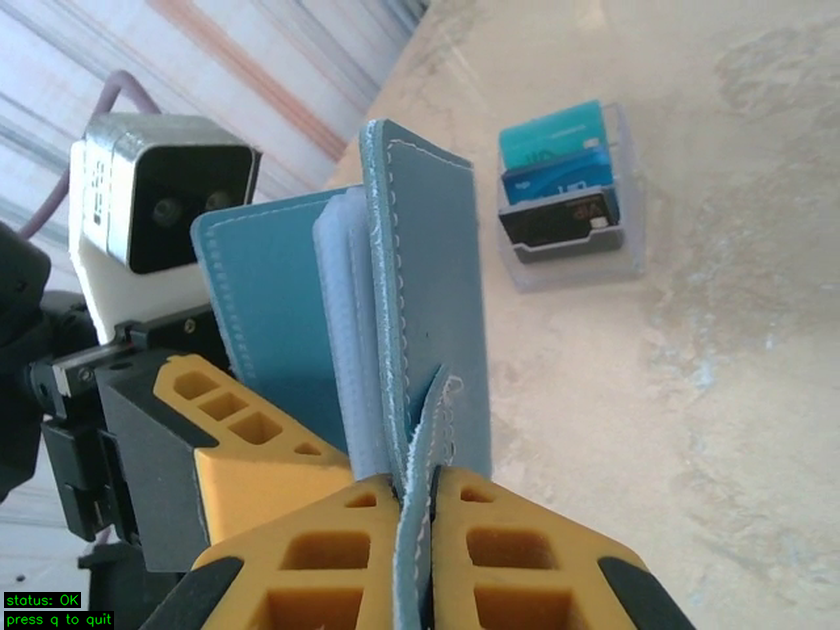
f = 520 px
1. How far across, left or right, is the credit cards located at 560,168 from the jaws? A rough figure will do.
Right by 11 cm
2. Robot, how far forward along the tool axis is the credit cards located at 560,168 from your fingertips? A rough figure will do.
About 35 cm
